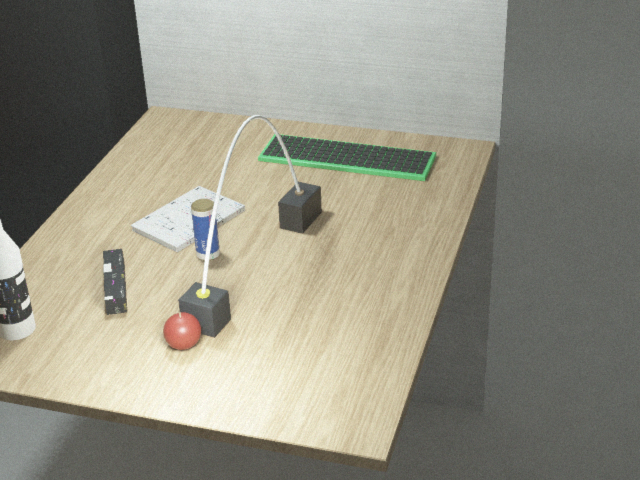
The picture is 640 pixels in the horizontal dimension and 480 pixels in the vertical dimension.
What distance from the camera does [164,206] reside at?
267.1cm

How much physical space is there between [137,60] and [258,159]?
33.50 inches

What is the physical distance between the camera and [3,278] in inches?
86.57

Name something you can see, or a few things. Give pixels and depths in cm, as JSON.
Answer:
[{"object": "box", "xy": [114, 282], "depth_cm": 236.9}, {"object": "keyboard", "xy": [350, 157], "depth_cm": 283.7}]

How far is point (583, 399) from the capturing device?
3447 millimetres

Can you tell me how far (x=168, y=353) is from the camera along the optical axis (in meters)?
2.23

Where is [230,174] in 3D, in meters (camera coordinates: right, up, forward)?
(-0.224, 0.164, 2.818)

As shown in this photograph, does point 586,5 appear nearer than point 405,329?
No

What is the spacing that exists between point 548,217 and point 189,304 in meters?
2.38

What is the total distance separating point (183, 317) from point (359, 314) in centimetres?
36.3

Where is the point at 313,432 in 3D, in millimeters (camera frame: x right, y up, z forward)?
(-12, -346, 2023)

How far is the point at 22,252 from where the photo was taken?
8.372 feet

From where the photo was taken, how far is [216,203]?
86.60 inches

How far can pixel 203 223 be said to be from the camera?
96.06 inches

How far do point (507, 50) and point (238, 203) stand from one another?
329.2cm

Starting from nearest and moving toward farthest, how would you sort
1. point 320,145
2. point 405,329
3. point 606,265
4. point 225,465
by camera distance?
point 405,329
point 320,145
point 225,465
point 606,265

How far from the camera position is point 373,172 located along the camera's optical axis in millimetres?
2784

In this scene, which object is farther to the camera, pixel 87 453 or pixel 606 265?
pixel 606 265
